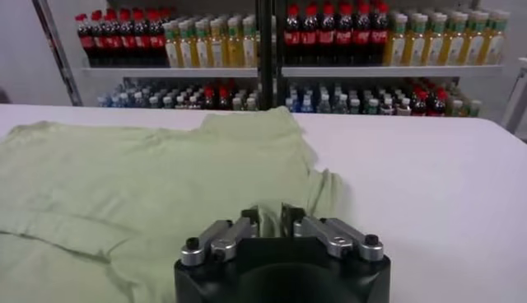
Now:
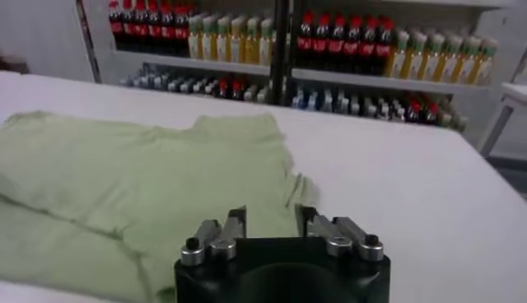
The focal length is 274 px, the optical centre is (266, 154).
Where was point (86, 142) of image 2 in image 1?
[10, 184]
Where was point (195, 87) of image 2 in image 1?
[179, 98]
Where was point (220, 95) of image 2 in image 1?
[206, 103]
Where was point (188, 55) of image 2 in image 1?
[167, 64]
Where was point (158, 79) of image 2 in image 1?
[139, 94]
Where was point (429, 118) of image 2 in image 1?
[438, 106]
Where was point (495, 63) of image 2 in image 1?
[507, 37]
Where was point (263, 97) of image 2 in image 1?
[254, 101]
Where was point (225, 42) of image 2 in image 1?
[205, 46]
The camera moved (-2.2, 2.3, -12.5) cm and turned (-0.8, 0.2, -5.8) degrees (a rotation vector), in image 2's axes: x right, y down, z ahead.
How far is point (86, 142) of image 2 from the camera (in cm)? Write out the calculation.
Match in image 1: (10, 184)
Lens distortion: small
Corrected for the turn = (10, 184) rotated by (0.8, -0.2, 5.8) degrees = (7, 154)
Parallax in x = 7 - 86 = -79 px
Pixels from centre = 7 - 266 = -259 px
Depth = (focal length * move right - pixels from centre * move ahead) / parallax = (274 * (-2.2) - (-259) * (-12.5)) / (-79) = (-602.8 - 3237.5) / (-79) = -3840.3 / (-79) = 48.6 cm
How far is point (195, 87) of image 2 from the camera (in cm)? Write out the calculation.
Match in image 1: (179, 98)
Lens distortion: small
Corrected for the turn = (179, 98) rotated by (0.8, -0.2, 5.8) degrees = (184, 85)
Parallax in x = 184 - 195 = -11 px
Pixels from centre = 184 - 266 = -82 px
Depth = (focal length * move right - pixels from centre * move ahead) / parallax = (274 * (-2.2) - (-82) * (-12.5)) / (-11) = (-602.8 - 1025) / (-11) = -1627.8 / (-11) = 148.0 cm
